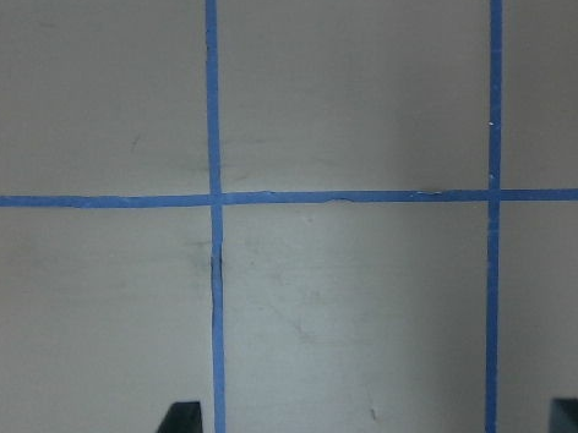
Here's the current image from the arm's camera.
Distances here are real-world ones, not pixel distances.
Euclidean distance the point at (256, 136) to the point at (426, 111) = 15 centimeters
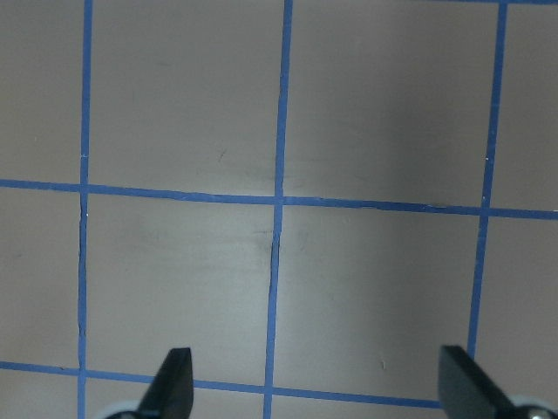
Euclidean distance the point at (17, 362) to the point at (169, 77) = 41 centimeters
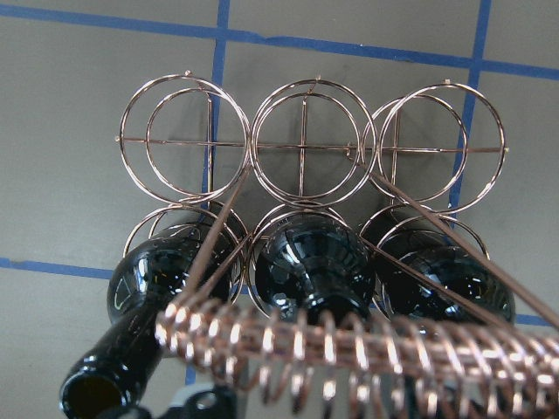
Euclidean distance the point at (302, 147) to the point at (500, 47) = 20 centimeters
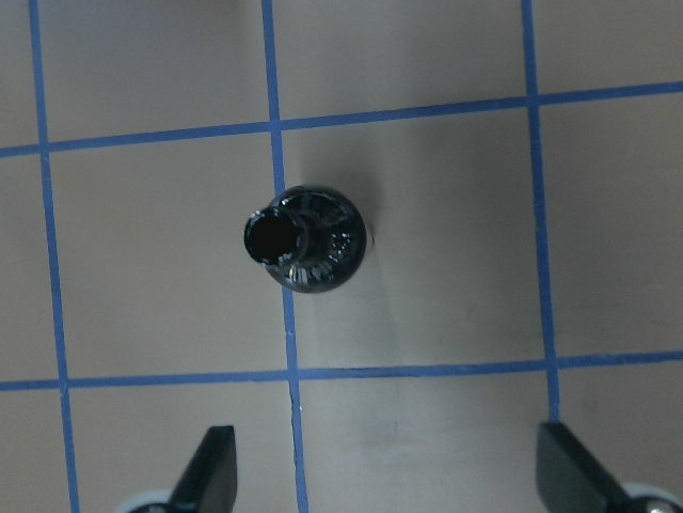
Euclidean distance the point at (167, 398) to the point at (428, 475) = 26 centimeters
